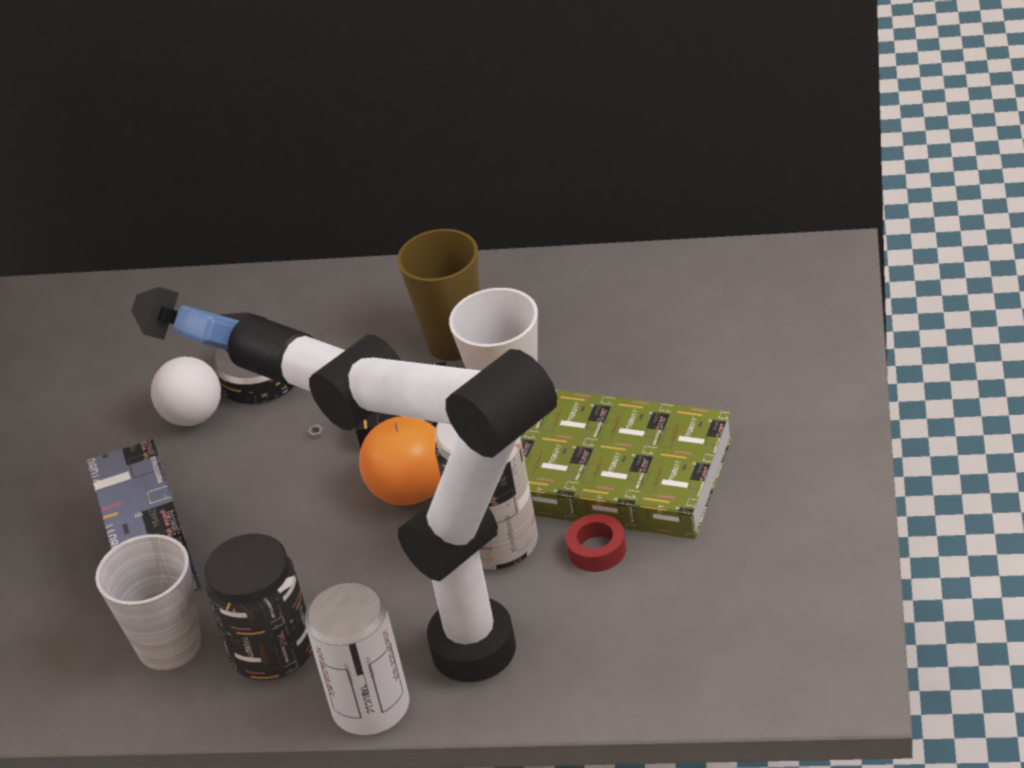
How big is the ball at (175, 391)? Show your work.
Actual span: about 6.5 cm
Endpoints: (151, 391), (220, 391)
Span in the image = 220 - 151 = 69 px
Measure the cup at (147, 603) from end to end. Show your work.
Actual span: about 11.6 cm
Endpoints: (137, 537), (158, 669)
Span in the image = sqrt((158 - 137)^2 + (669 - 537)^2) = 134 px
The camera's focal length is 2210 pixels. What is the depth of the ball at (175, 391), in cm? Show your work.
Distance from the camera = focal length * actual span / span in the image = 2210 * 6.5 / 69 = 208.2 cm
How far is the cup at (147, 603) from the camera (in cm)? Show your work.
Distance from the camera = focal length * actual span / span in the image = 2210 * 11.6 / 134 = 191.3 cm
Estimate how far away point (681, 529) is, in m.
1.93
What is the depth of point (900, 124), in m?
3.48
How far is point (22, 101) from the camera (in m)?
2.37
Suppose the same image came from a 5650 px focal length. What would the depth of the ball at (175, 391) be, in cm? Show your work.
Distance from the camera = focal length * actual span / span in the image = 5650 * 6.5 / 69 = 532.2 cm
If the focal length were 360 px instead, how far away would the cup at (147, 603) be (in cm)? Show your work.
Distance from the camera = focal length * actual span / span in the image = 360 * 11.6 / 134 = 31.2 cm
